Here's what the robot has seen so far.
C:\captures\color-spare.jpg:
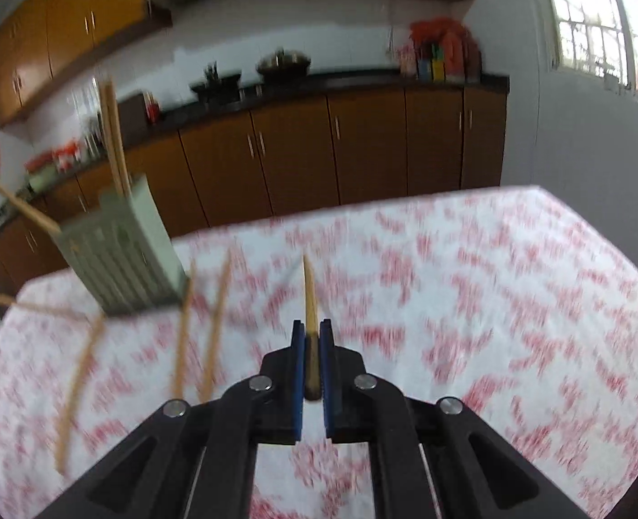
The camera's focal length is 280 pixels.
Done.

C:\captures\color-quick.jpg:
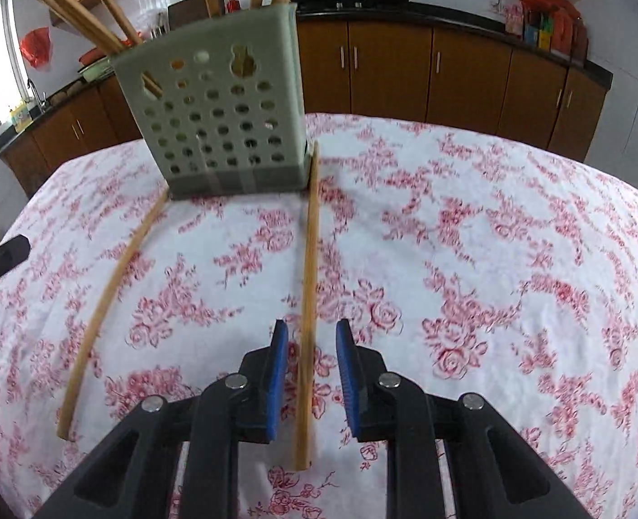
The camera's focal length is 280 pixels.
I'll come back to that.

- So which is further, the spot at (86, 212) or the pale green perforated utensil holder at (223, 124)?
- The spot at (86, 212)
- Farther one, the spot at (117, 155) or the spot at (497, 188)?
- The spot at (117, 155)
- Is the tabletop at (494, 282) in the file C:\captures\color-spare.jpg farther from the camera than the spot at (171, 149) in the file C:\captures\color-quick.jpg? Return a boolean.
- True
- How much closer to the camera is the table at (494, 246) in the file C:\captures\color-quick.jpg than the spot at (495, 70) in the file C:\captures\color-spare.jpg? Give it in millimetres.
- 1039 mm
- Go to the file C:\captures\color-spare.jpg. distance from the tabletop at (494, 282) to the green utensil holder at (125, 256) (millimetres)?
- 401 mm
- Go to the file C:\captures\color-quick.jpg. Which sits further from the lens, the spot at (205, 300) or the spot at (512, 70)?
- The spot at (512, 70)
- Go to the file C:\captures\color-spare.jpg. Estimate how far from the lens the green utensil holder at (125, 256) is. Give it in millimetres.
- 244 mm
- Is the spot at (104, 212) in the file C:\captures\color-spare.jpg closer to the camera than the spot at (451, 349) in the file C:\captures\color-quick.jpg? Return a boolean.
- False
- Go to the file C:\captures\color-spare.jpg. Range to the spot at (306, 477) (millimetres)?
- 145 mm
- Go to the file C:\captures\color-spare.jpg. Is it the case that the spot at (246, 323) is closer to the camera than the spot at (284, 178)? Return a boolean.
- True
